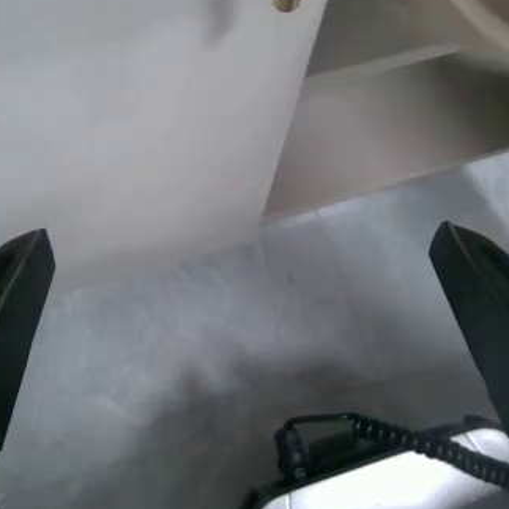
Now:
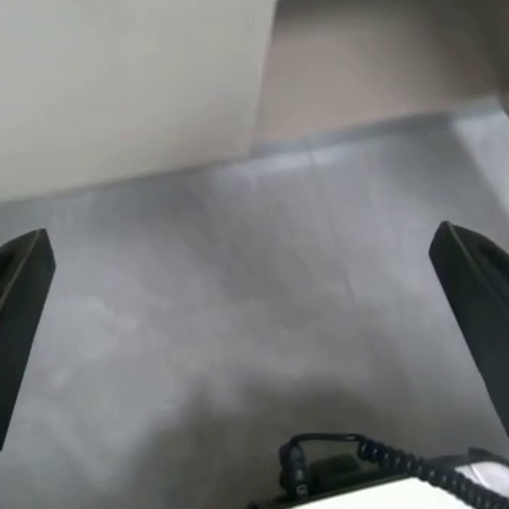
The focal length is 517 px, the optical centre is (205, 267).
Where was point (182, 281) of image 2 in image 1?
[193, 356]
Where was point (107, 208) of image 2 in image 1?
[109, 287]
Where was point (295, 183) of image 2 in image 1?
[301, 240]
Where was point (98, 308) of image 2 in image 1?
[110, 393]
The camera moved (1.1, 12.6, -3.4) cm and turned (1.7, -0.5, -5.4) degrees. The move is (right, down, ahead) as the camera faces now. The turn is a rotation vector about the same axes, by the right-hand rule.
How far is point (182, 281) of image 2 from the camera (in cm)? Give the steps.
In image 1: (193, 356)
Lens distortion: small
Without the rotation = (193, 356) rotated by (-1.7, 0.5, 5.4) degrees = (188, 371)
Disparity in y = 371 − 281 = 90 px
Pixels from centre = 371 − 267 = 104 px
Depth = (focal length × move down − pixels from centre × move ahead) / disparity = (517 × 12.6 − 104 × (-3.4)) / 90 = (6514.2 − (-353.6)) / 90 = 6867.8 / 90 = 76.3 cm
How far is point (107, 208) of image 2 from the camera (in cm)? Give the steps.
In image 1: (109, 287)
Lens distortion: small
Without the rotation = (109, 287) rotated by (-1.7, 0.5, 5.4) degrees = (111, 293)
Disparity in y = 293 − 208 = 85 px
Pixels from centre = 293 − 267 = 26 px
Depth = (focal length × move down − pixels from centre × move ahead) / disparity = (517 × 12.6 − 26 × (-3.4)) / 85 = (6514.2 − (-88.4)) / 85 = 6602.6 / 85 = 77.7 cm
